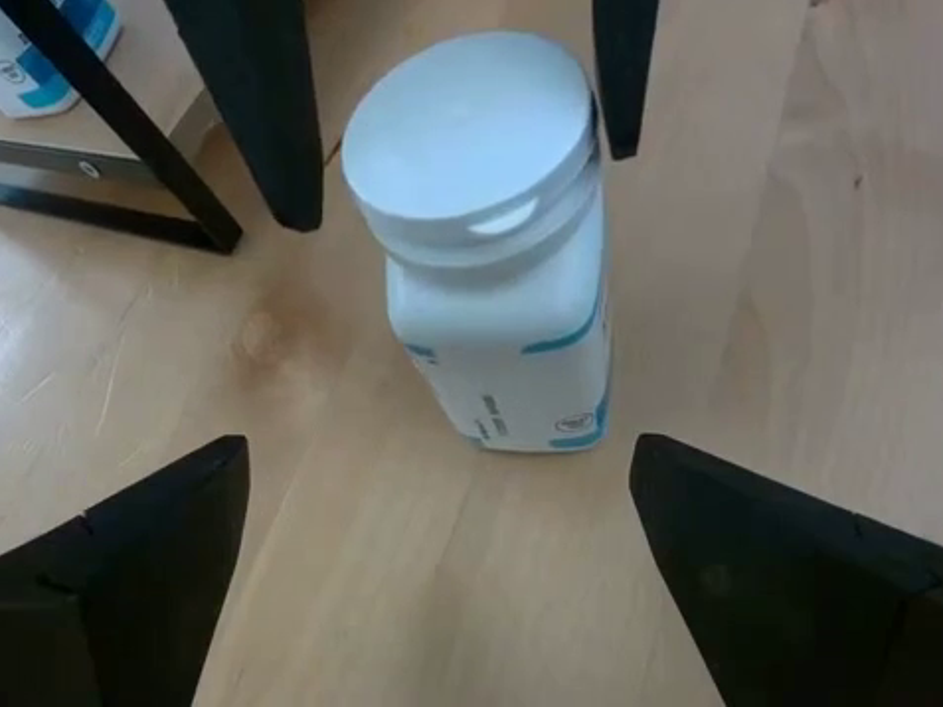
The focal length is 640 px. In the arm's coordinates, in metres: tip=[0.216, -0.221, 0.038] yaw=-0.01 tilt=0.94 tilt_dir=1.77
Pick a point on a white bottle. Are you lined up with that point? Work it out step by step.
White bottle: at (471, 151)
Going straight down, the gripper lands at: (480, 546)
Gap right in the image ~ 0.015 m
Gap up in the image ~ 0.034 m
Image right, in the arm's axes = (cos(yaw), sin(yaw)) = (cos(-0.01), sin(-0.01)) = (1.000, -0.010)
Image up, in the arm's axes = (-sin(yaw), cos(yaw)) = (0.010, 1.000)
Move = gap right * image right + gap up * image up = 0.015 * (1.000, -0.010) + 0.034 * (0.010, 1.000) = (0.015, 0.034) m
Target = tip + move = (0.216, -0.221) + (0.015, 0.034) = (0.231, -0.187) m
Length of the move = sqrt(0.015**2 + 0.034**2) = 0.037 m
Lined up (within 0.02 m)? 0.037 >= 0.02, so no
